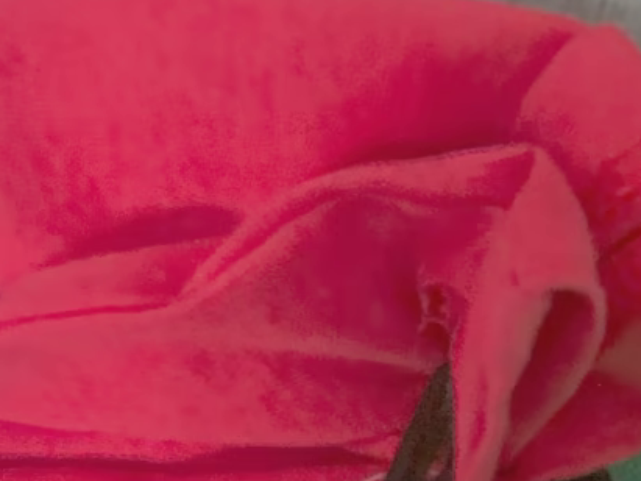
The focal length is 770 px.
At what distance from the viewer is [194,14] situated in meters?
0.093

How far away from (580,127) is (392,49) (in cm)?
2.2

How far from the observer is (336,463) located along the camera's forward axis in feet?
0.321

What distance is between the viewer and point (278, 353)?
97mm

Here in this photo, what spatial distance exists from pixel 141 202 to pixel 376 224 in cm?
3.6

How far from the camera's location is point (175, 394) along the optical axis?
10.6 centimetres

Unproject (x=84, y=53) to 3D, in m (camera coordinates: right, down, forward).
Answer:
(-0.028, -0.023, 0.103)

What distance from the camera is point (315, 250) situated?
0.290 feet

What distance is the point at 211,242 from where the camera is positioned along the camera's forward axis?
0.101m

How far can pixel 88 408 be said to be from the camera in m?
0.113

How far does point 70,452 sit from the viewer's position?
121mm

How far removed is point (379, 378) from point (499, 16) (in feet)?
0.143

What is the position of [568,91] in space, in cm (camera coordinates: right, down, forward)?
(2.3, -1.4, 7.1)

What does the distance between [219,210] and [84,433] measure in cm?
4.0

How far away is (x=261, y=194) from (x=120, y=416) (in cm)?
3.8

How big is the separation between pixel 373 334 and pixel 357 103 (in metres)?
0.026

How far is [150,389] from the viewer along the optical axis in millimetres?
107

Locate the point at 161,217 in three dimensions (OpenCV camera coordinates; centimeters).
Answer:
(-2.0, -0.3, 10.5)
